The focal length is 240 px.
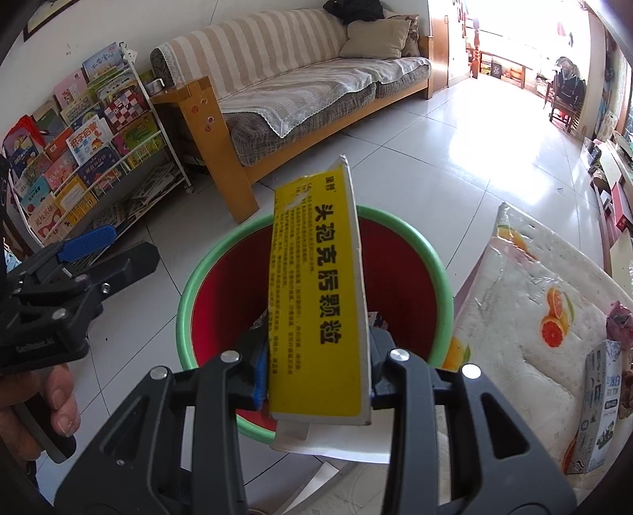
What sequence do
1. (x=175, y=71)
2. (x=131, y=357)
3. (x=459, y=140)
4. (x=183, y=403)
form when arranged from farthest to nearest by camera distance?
(x=459, y=140), (x=175, y=71), (x=131, y=357), (x=183, y=403)

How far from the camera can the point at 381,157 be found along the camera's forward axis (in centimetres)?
112.2

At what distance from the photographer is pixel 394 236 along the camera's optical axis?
0.757ft

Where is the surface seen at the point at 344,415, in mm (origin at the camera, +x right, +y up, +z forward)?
(9, -53, 63)

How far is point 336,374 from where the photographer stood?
7.1 centimetres

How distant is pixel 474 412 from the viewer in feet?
0.143

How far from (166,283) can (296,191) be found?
947mm

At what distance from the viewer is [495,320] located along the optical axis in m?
0.180

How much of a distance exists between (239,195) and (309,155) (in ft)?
1.648

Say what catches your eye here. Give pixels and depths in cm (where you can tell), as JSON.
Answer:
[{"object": "flat yellow box", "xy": [316, 300], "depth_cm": 8.8}, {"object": "milk carton", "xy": [601, 403]}, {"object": "fruit-print cloth", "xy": [526, 293]}, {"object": "book rack", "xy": [79, 134]}]

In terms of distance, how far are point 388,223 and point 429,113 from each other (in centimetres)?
171.4

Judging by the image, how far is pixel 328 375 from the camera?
0.072m

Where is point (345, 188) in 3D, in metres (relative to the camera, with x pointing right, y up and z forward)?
(0.014, 0.027, 0.108)

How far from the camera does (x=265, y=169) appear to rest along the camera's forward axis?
919 millimetres

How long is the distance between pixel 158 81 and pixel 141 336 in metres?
1.158

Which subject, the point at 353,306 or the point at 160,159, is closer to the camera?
the point at 353,306

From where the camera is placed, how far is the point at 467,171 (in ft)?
3.228

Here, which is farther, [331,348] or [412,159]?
[412,159]
